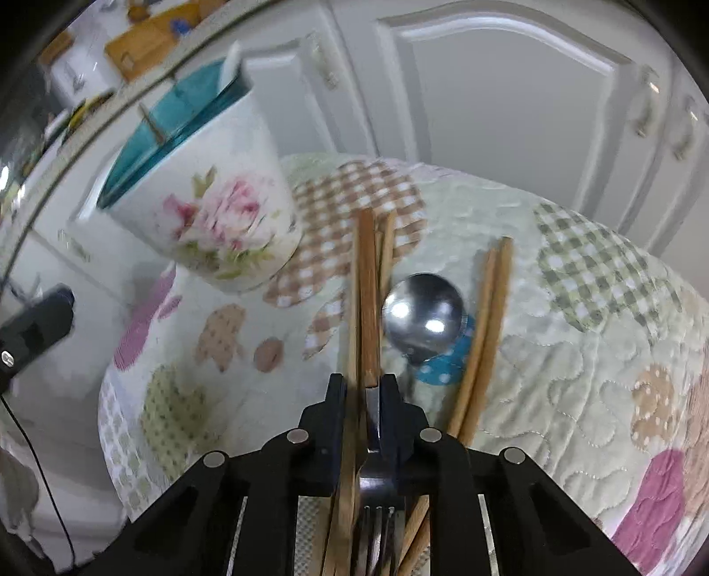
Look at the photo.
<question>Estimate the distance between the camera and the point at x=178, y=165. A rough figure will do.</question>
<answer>about 88mm</answer>
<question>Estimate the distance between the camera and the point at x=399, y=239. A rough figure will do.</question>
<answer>about 165mm</answer>
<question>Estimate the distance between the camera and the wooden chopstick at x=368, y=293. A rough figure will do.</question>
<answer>about 141mm</answer>
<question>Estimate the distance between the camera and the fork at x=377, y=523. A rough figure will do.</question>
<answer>about 87mm</answer>
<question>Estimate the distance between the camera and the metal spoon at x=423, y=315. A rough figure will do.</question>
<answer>about 120mm</answer>
